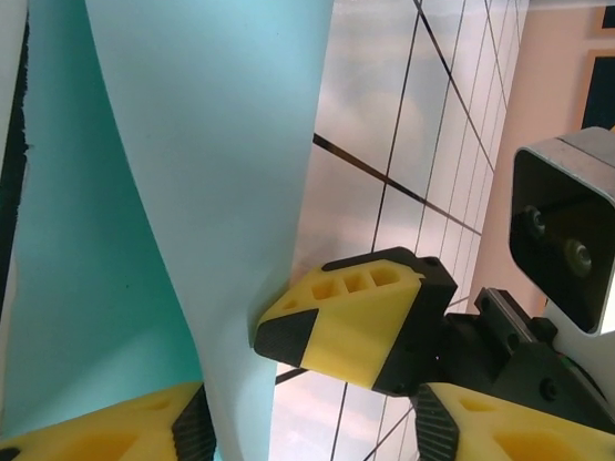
- Give the depth of the spot at pixel (x=405, y=180) relative to the camera. Measure in centimeters.
- around 28.7 centimeters
- Note to self: check how much farther the spot at pixel (x=320, y=221) is from the camera than the spot at pixel (x=180, y=171). Measure in centimeters.
- around 7.7 centimeters
- Check whether the spot at pixel (x=254, y=81) lies at a greater depth than the spot at pixel (x=110, y=229).
- yes
- what is distance of the spot at pixel (x=601, y=186) to the camera
Measure in centimeters.
- around 9.5 centimeters
